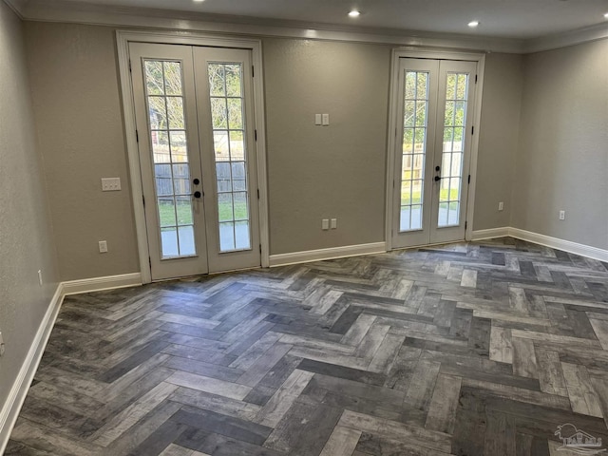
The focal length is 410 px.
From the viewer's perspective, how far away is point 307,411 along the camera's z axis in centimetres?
235

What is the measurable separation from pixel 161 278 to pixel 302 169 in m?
1.98

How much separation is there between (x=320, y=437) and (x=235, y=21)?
12.5ft

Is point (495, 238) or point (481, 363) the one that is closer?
point (481, 363)

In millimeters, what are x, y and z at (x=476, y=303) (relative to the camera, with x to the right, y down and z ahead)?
(1578, 691, 3770)

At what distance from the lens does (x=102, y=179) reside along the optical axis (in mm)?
4012

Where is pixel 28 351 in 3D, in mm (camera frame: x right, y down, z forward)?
(-1818, 820, 2723)

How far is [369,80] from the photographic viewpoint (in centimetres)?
485

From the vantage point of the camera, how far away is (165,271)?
174 inches

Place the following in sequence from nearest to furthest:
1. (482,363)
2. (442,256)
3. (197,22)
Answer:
(482,363), (197,22), (442,256)

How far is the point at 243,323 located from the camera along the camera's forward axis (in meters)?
3.42

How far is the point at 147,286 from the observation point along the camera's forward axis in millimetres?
4266

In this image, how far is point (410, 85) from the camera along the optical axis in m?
5.05

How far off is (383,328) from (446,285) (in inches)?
48.2

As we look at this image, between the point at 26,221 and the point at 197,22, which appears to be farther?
the point at 197,22

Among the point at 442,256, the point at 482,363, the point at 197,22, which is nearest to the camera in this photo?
the point at 482,363

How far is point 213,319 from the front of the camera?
3496 mm

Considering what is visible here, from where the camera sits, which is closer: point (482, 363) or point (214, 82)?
point (482, 363)

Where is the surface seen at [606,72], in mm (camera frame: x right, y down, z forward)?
(3407, -1749, 4637)

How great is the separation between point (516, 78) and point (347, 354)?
476 cm

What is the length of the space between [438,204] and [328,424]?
13.0 feet

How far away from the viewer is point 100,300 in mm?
3924

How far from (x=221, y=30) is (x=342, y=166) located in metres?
1.97
